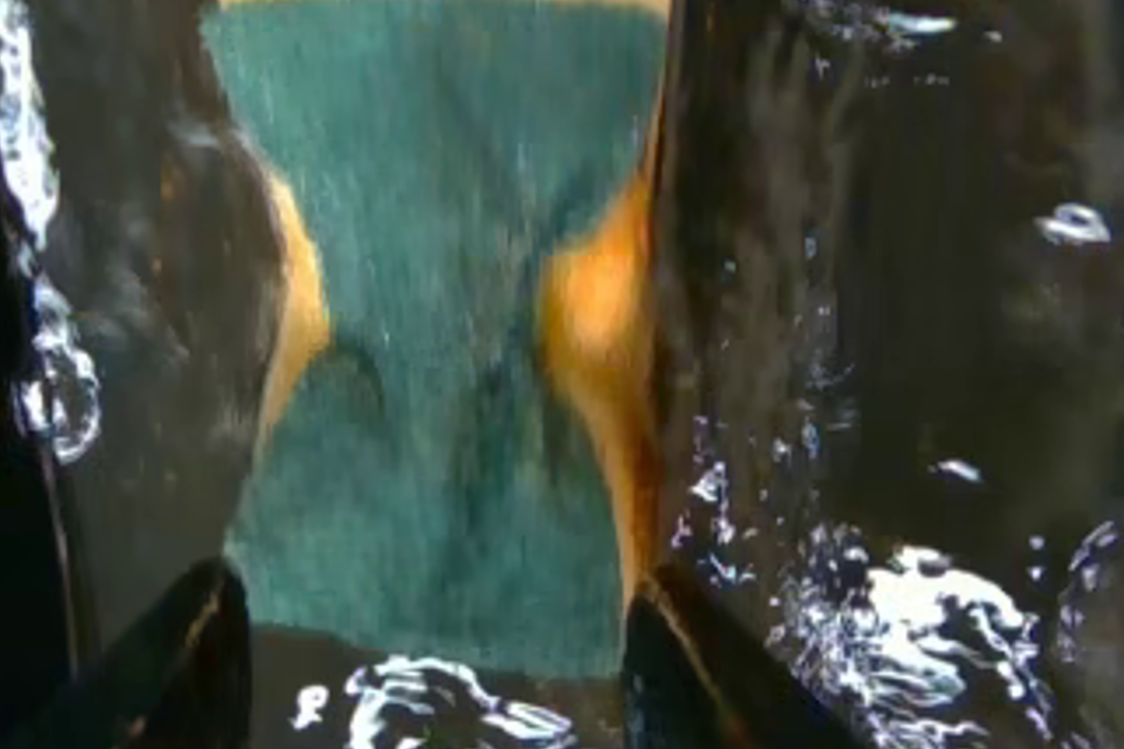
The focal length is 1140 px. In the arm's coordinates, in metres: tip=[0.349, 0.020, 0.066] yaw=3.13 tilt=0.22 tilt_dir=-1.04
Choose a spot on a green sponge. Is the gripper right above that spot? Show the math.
Green sponge: at (435, 57)
Where the gripper would land: (467, 438)
Offset right in the image ≈ -0.004 m
Offset up in the image ≈ 0.043 m
Image right, in the arm's axes = (cos(yaw), sin(yaw)) = (cos(3.13), sin(3.13)) = (-1.000, 0.012)
Image up, in the arm's axes = (-sin(yaw), cos(yaw)) = (-0.012, -1.000)
Move = offset right · image right + offset up · image up = -0.004 · (-1.000, 0.012) + 0.043 · (-0.012, -1.000) = (0.003, -0.043) m
Goal = tip + move = (0.349, 0.020) + (0.003, -0.043) = (0.352, -0.023) m
Distance to move = √(0.003² + (-0.043)²) = 0.043 m
Lined up (within 0.02 m)? 0.043 ≥ 0.02, so no
